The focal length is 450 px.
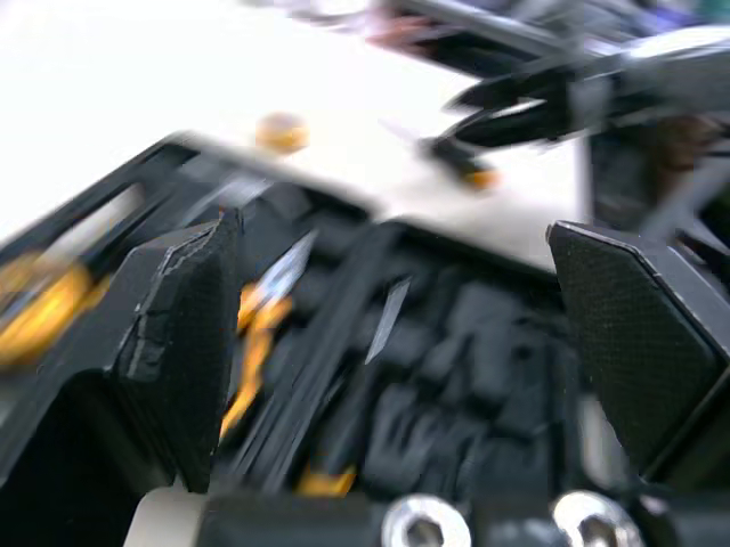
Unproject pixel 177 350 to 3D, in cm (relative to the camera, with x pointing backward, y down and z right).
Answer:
(-6.1, 1.1, -2.6)

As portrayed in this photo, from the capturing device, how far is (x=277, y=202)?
13.54 inches

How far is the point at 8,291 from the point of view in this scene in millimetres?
228

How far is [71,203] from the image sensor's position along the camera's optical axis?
0.979 ft

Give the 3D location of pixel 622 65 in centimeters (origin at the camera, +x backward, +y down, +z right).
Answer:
(-32.9, -15.4, 19.2)

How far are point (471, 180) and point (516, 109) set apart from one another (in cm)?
11.0

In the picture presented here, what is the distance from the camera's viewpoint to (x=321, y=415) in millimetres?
224

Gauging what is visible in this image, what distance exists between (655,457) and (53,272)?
0.28 metres

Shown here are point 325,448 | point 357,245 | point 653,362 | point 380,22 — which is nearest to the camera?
point 653,362

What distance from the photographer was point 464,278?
12.75 inches

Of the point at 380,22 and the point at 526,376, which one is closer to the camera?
the point at 526,376

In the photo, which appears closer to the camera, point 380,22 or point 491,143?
point 491,143

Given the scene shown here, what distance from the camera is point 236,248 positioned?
0.09 meters

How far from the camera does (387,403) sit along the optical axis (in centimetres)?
23.8

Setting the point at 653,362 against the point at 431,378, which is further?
the point at 431,378

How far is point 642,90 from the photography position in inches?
13.12

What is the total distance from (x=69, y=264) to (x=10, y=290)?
2.9 centimetres

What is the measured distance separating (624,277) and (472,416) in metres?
0.19

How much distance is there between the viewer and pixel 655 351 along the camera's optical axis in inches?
2.54

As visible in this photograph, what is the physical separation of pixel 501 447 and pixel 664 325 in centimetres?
19.8

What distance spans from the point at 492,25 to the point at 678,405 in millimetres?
930

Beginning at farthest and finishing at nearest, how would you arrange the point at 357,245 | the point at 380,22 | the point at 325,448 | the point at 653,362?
the point at 380,22, the point at 357,245, the point at 325,448, the point at 653,362

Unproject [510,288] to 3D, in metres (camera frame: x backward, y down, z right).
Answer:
(-0.327, 0.013, 0.107)
